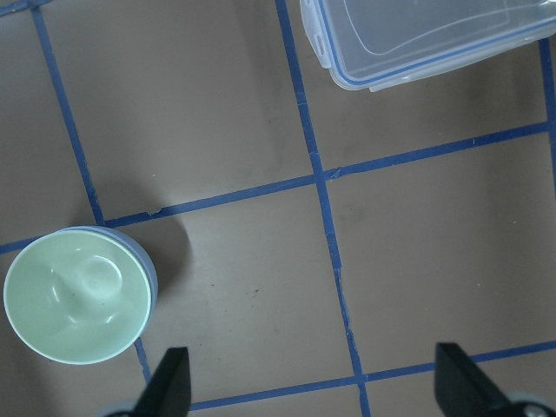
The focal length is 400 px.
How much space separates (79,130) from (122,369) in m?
0.282

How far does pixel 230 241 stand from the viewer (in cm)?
44.1

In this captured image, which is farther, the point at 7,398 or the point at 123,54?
the point at 7,398

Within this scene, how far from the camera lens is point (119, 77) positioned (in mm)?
412

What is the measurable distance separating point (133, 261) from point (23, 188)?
0.149m

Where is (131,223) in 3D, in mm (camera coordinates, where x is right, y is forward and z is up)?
(-163, 445, -17)

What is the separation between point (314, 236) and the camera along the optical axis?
1.426ft

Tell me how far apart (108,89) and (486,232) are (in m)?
0.419

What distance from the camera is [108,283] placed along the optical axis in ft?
1.469

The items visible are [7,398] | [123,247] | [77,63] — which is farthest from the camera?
[7,398]

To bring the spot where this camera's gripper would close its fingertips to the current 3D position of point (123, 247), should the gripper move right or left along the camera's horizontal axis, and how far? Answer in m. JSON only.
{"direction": "left", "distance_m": 0.161}

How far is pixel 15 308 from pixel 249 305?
23.3 cm

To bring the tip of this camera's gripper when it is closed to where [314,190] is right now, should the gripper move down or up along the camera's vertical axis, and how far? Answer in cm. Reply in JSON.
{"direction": "up", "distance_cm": 7.6}

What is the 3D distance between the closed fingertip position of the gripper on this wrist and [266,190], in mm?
279

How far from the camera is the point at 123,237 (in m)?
0.406

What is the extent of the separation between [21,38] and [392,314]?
48.7 centimetres

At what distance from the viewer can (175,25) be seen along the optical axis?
0.399 metres

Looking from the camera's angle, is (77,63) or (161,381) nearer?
(161,381)

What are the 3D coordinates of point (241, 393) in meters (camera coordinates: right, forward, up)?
(-0.046, 0.479, -0.219)

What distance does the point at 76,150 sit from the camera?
0.431 m

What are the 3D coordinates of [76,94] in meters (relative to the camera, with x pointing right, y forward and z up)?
(-0.210, 0.418, 0.118)

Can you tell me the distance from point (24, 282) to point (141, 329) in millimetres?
122

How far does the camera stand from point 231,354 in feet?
1.538

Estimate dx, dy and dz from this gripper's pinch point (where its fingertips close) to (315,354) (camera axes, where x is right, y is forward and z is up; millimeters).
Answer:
(29, 303, -109)

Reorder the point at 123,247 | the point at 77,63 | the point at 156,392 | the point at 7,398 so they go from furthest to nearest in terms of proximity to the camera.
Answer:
1. the point at 7,398
2. the point at 77,63
3. the point at 123,247
4. the point at 156,392

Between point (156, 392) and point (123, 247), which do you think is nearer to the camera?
point (156, 392)

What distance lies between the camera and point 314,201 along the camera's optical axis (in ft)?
1.401
